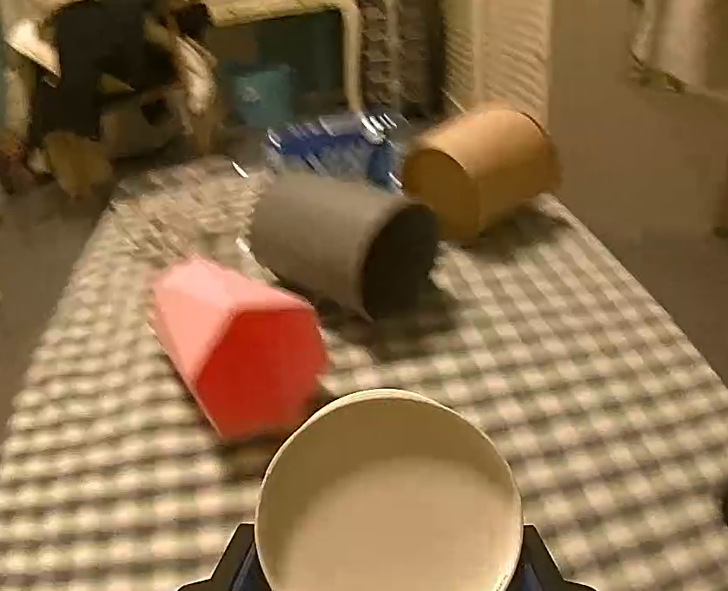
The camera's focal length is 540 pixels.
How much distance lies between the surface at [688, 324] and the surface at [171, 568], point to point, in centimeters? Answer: 121.5 cm.
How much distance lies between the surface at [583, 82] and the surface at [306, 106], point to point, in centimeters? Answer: 166.7 cm.
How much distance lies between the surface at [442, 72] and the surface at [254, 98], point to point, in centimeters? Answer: 85.9 cm.
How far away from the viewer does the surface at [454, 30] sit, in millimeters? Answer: 2060 mm.
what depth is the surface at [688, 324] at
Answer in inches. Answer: 42.3 in.
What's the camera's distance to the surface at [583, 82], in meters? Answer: 1.158 m.
